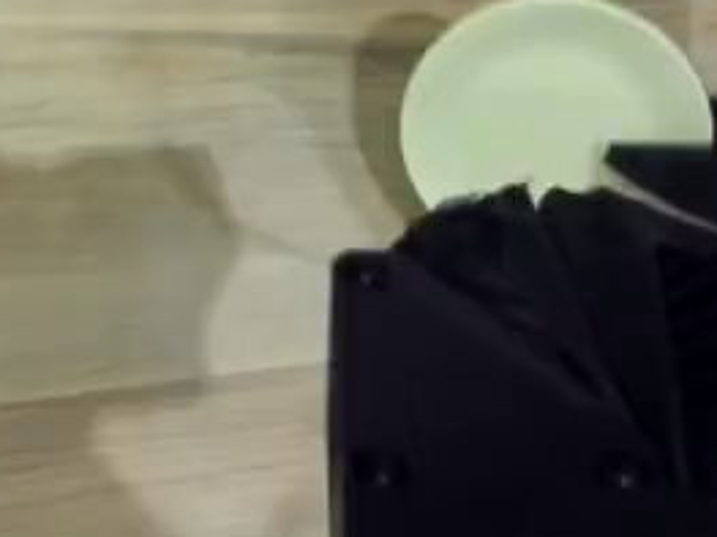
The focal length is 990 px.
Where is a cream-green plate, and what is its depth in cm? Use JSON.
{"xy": [554, 77], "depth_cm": 39.9}
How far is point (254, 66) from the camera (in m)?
0.409
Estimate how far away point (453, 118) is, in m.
0.399
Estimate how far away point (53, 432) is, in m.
0.370
